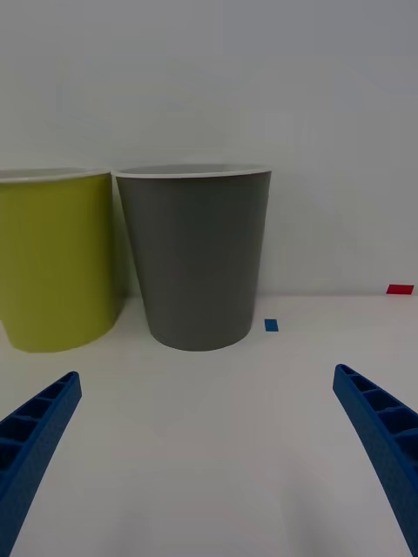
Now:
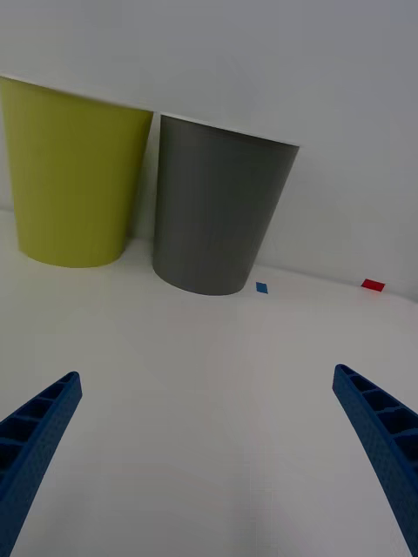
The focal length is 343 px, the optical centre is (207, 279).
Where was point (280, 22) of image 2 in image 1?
[222, 45]
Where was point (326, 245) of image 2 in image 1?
[335, 259]
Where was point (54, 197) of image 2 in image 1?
[24, 286]
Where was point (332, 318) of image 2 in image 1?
[356, 346]
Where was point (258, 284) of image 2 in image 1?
[266, 321]
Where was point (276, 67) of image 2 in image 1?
[230, 90]
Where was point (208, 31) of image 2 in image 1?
[151, 75]
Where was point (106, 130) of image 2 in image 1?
[58, 207]
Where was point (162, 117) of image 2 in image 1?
[116, 178]
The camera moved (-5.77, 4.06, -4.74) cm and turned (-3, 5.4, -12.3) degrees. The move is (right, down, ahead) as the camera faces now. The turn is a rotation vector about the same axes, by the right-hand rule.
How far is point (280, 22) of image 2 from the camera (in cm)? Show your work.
In image 1: (222, 45)
Lens distortion: too large to triangulate
Estimated depth ~ 48.7 cm
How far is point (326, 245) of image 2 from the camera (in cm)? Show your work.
In image 1: (335, 259)
Lens distortion: small
Without the rotation = (335, 259) rotated by (3, -5.4, 12.3) degrees = (303, 266)
Parallax in x = 303 - 326 = -23 px
Pixels from centre = 303 - 207 = 96 px
Depth = (focal length * move right - pixels from centre * move ahead) / parallax = (343 * (-5.77) - 96 * (-4.74)) / (-23) = (-1979.11 - (-455.04)) / (-23) = -1524.07 / (-23) = 66.3 cm
